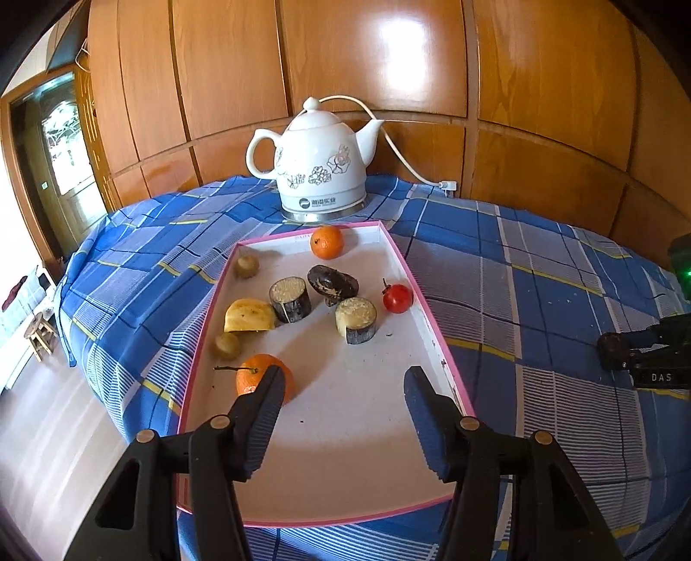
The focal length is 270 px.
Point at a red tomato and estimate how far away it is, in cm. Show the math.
Pixel: (397, 294)
Edges: (396, 313), (398, 284)
Apparent size = √((398 - 396)² + (313 - 284)²) = 29 px
Actual size ≈ 2.6 cm
Depth = focal length × actual size / apparent size = 270 × 2.6 / 29 = 24.2 cm
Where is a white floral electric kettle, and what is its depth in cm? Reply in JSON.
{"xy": [320, 158], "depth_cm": 33.8}
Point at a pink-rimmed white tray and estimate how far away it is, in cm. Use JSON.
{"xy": [344, 458], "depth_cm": 14.7}
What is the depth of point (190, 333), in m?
0.218
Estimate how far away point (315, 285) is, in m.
0.230
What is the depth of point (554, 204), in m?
0.388
